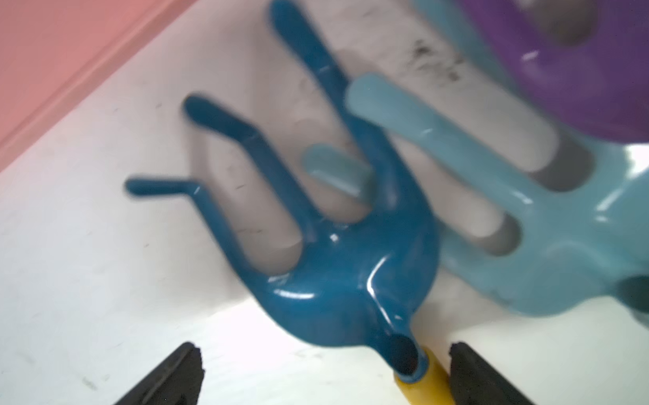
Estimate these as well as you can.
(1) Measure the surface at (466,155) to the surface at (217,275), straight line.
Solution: Just about 100 mm.
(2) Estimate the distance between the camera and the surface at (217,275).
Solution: Depth: 108 mm.
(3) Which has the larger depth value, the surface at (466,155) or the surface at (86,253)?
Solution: The surface at (86,253) is further.
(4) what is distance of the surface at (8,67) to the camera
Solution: Estimated at 90 mm.
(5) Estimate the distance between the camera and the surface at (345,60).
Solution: Maybe 85 mm.
